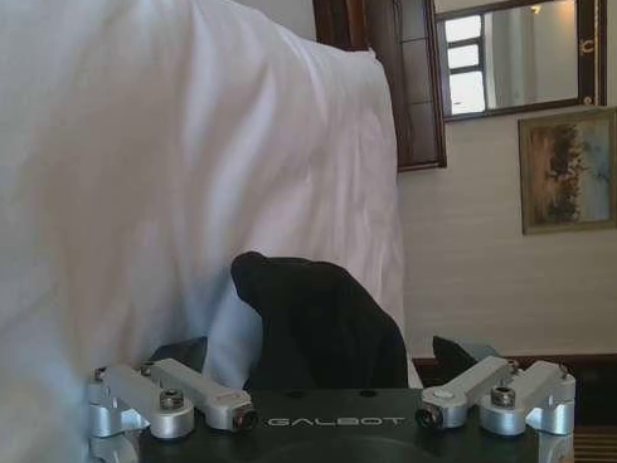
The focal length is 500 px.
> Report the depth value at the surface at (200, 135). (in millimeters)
Estimated at 206 mm.
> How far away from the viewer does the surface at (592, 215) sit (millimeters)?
Close to 3375 mm.
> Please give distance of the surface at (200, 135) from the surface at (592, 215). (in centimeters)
Best guess: 372.2 cm.
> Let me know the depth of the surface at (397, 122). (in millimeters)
Looks like 3007 mm.
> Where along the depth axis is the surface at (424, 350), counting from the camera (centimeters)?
Looks like 388.0 cm.
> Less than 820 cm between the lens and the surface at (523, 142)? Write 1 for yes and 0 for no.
1
